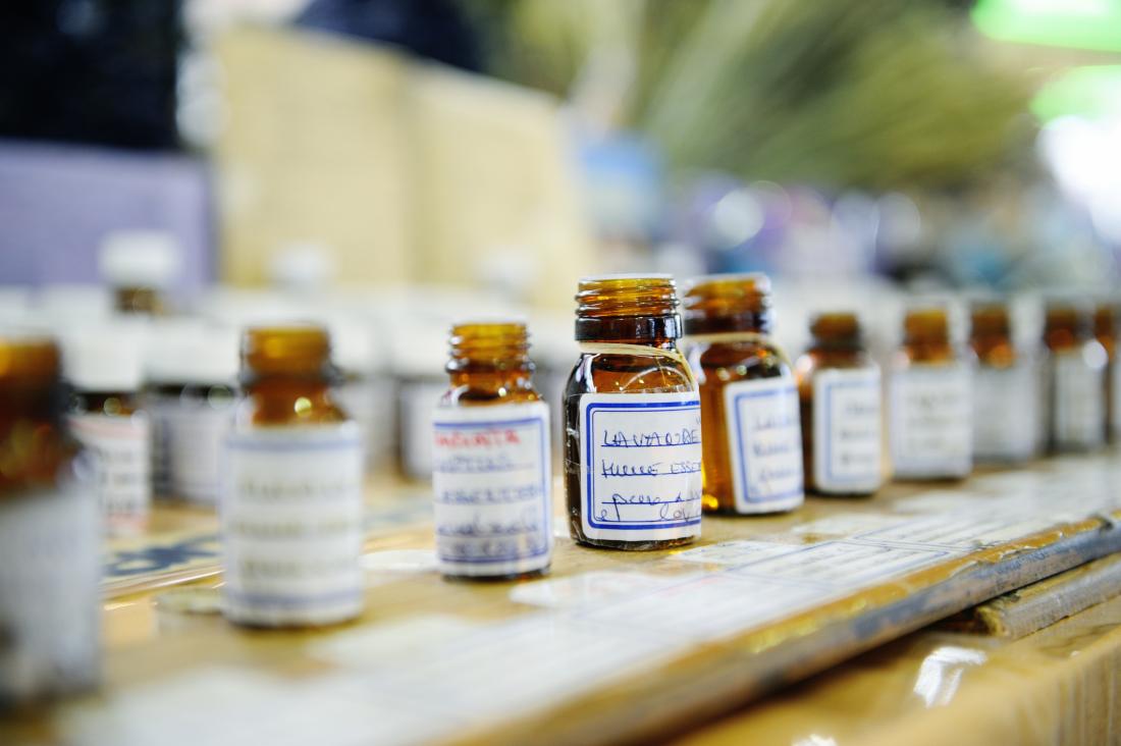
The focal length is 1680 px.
Q1. closer to camera: the white bottle cap @ (x=192, y=354) or the bottle with white label @ (x=290, y=489)?
A1. The bottle with white label

Q2. Measure the bottle with white label @ (x=290, y=489) to the bottle shoulder @ (x=488, y=396), straight line. Answer in cm.
A2. 5.4 centimetres

Q3. How wide should I open the fingers to get around the bottle with white label @ (x=290, y=489)? Answer in cm.
A3. 2.6 centimetres

Q4. If you measured the white bottle cap @ (x=192, y=354) with a tape, what would you get along its longest side? Answer in cm.
A4. 2.8 centimetres

Q5. How far apart are the white bottle cap @ (x=192, y=354) and the bottle neck @ (x=631, y=330) in real space, point to point? Answer in cm.
A5. 16.8 centimetres

Q6. How much length does the bottle shoulder @ (x=488, y=396) have? Answer in cm.
A6. 2.1 centimetres

Q7. In the real world, how long is the bottle with white label @ (x=290, y=489)? Answer in cm.
A7. 5.7 centimetres

Q8. How much length does the bottle neck @ (x=631, y=330) have? Answer in cm.
A8. 2.4 centimetres

